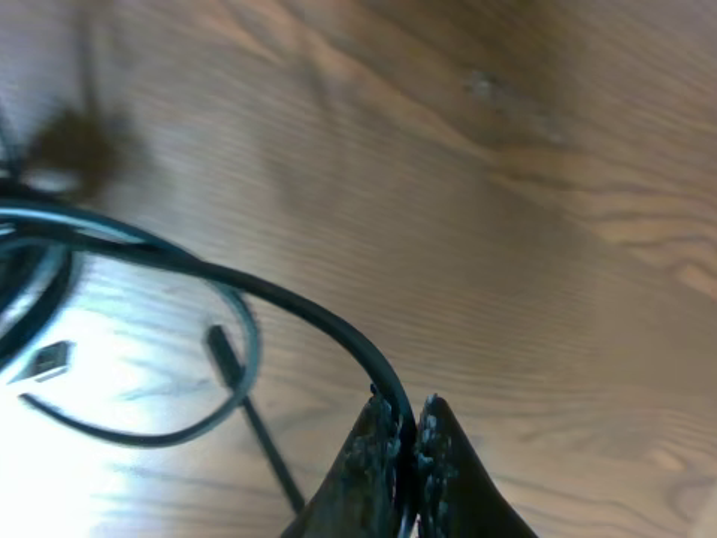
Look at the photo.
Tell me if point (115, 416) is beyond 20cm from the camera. Yes.
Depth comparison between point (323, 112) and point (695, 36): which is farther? point (695, 36)
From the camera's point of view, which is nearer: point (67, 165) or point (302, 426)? point (67, 165)
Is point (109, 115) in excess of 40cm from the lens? No.
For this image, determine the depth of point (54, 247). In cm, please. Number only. 22.9
